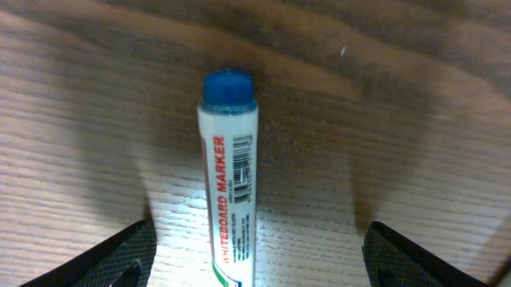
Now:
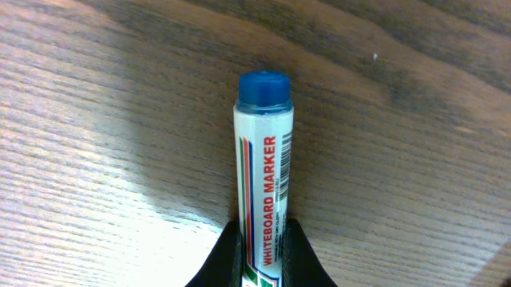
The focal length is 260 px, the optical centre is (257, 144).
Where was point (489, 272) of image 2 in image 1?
[485, 256]
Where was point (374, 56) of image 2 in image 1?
[342, 52]
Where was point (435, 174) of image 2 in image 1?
[418, 163]
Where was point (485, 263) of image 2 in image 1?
[480, 248]
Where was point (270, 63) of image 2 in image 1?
[239, 68]
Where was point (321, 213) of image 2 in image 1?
[308, 210]
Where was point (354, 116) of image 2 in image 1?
[329, 113]
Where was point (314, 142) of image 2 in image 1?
[292, 141]
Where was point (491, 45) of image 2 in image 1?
[458, 31]
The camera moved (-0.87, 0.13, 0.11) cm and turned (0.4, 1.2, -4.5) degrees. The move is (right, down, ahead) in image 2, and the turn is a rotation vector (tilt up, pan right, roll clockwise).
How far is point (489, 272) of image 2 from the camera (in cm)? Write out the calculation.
Match in image 1: (485, 256)
Lens distortion: small
Corrected for the turn = (485, 256) rotated by (-0.4, -1.2, 4.5) degrees = (467, 273)
Shift in x = 467 - 489 = -22 px
Pixels from centre = 467 - 257 = 210 px
Depth = (focal length × move right - pixels from centre × move ahead) / shift = (260 × (-0.87) - 210 × 0.11) / (-22) = (-226.2 - 23.1) / (-22) = -249.3 / (-22) = 11.3 cm
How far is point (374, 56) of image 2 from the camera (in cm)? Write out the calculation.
Match in image 1: (342, 52)
Lens distortion: small
Corrected for the turn = (342, 52) rotated by (-0.4, -1.2, 4.5) degrees = (343, 61)
Shift in x = 343 - 374 = -31 px
Pixels from centre = 343 - 257 = 86 px
Depth = (focal length × move right - pixels from centre × move ahead) / shift = (260 × (-0.87) - 86 × 0.11) / (-31) = (-226.2 - 9.46) / (-31) = -235.66 / (-31) = 7.6 cm
